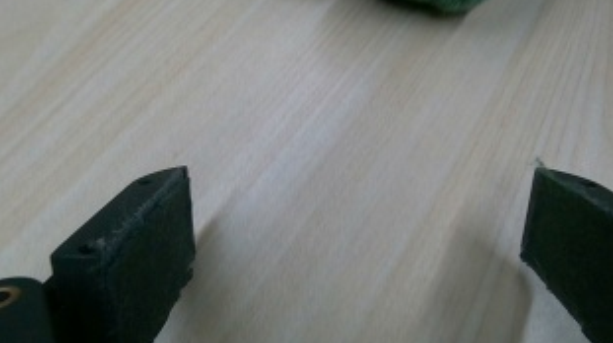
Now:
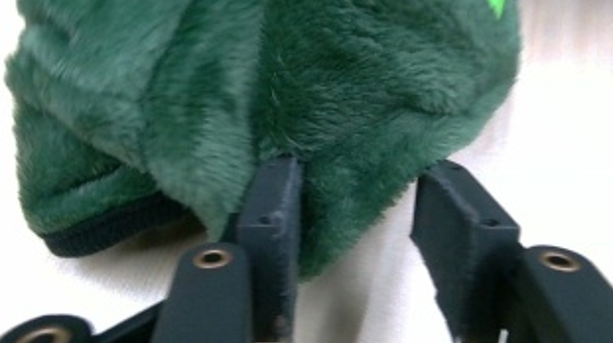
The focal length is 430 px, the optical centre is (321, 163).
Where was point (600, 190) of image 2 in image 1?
out of view
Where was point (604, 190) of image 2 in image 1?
out of view
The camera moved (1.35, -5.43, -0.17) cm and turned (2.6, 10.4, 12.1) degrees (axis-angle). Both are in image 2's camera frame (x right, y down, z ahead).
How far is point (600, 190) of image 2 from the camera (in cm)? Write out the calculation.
Same point in image 1: out of view, so can't triangulate
Estimated depth ≈ 15.9 cm
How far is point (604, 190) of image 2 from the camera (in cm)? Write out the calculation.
Same point in image 1: out of view, so can't triangulate
Estimated depth ≈ 15.9 cm
